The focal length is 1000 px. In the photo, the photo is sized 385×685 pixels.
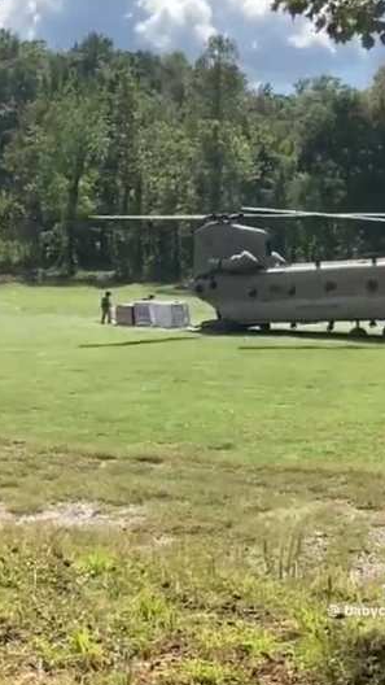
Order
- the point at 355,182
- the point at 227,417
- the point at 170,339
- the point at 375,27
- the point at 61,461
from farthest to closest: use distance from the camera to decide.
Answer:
the point at 355,182 > the point at 170,339 > the point at 227,417 > the point at 61,461 > the point at 375,27

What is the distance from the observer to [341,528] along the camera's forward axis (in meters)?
7.20

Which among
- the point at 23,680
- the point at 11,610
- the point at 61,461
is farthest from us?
the point at 61,461

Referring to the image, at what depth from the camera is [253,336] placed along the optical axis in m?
27.9

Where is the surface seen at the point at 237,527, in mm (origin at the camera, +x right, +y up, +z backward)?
(326, -1327, -7264)

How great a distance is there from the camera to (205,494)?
8.38 metres

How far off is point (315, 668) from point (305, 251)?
65104 millimetres

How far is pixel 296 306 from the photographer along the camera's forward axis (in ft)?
92.2

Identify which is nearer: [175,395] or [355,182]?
[175,395]

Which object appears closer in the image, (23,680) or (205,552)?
(23,680)

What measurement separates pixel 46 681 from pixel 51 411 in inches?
386

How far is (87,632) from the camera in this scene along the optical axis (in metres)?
4.07

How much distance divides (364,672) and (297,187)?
219 ft

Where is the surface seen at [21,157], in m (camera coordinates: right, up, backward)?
(-13.42, 14.48, -78.03)

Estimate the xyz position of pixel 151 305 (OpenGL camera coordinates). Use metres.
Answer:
(-1.44, 1.28, -34.63)

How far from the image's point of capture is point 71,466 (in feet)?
31.6

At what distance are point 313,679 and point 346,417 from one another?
9194 mm

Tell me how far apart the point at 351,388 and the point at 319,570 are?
1002 centimetres

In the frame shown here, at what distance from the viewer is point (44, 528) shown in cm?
695

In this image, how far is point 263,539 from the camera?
6.89m

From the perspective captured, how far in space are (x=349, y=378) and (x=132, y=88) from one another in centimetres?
5836

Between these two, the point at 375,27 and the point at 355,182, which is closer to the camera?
the point at 375,27

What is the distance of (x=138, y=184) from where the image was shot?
73.0 metres
